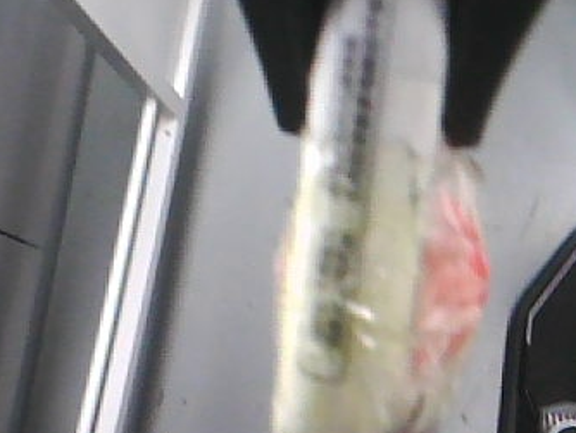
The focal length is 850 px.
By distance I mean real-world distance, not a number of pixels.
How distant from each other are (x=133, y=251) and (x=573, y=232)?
0.574m

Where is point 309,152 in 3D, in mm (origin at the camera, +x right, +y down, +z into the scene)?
(2, -7, 97)

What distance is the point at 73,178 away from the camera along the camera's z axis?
114.8cm

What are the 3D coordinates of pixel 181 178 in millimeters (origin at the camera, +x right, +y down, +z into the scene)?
(-143, -51, 1154)

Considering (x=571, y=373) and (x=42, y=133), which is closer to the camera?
(x=571, y=373)

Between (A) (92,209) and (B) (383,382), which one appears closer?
(B) (383,382)

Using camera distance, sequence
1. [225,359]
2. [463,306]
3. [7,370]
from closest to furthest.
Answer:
[463,306]
[7,370]
[225,359]

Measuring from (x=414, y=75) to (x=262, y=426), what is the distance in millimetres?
1005

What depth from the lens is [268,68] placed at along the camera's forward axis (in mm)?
104

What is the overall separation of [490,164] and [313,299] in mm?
1017

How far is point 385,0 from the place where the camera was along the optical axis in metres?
0.090

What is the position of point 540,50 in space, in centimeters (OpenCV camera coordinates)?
(32.4, -21.1, 110.2)

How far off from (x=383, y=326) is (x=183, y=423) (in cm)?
101.6

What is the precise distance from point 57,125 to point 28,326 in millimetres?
251

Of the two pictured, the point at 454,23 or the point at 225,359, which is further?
the point at 225,359

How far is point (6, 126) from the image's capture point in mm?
938

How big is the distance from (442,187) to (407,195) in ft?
0.047

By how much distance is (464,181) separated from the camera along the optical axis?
0.114 meters

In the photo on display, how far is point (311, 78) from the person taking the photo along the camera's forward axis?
3.84 inches

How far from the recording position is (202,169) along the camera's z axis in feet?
3.780

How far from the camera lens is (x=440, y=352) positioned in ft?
0.367

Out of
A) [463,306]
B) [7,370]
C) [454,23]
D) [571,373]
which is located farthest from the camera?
[7,370]

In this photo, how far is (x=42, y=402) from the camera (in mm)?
1088
